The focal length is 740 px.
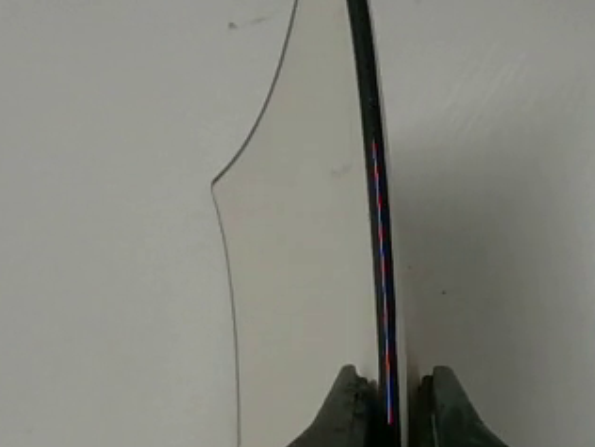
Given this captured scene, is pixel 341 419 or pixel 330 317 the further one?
pixel 330 317

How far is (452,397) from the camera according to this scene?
0.400ft

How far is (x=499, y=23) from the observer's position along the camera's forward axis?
28.5 cm

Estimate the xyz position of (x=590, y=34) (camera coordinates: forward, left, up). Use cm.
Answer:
(26.5, -10.8, 7.0)

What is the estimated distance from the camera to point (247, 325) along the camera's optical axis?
320 millimetres

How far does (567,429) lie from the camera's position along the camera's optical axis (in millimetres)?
241

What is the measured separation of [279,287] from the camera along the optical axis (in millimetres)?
316

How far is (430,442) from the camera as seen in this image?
10.1 cm

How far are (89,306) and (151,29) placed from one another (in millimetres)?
140

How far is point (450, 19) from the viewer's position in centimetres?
29.7

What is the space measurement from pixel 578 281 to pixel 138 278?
20.3 centimetres

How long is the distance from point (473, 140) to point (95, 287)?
0.649 feet

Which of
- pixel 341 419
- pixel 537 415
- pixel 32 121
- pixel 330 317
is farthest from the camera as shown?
pixel 32 121

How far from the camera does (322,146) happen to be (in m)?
0.32

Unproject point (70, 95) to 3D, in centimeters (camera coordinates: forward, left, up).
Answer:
(40.8, 11.6, 6.6)

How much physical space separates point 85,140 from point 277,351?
161 mm

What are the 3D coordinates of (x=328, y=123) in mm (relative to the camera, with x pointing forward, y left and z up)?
(322, -14, 42)

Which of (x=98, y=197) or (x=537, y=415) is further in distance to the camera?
(x=98, y=197)

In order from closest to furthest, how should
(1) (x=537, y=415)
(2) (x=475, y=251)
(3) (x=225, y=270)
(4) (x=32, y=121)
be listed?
(1) (x=537, y=415) → (2) (x=475, y=251) → (3) (x=225, y=270) → (4) (x=32, y=121)

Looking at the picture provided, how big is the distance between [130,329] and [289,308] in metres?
0.09

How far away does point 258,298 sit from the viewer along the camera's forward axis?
32.0 centimetres

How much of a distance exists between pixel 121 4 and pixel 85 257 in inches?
5.15

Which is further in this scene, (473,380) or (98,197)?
(98,197)
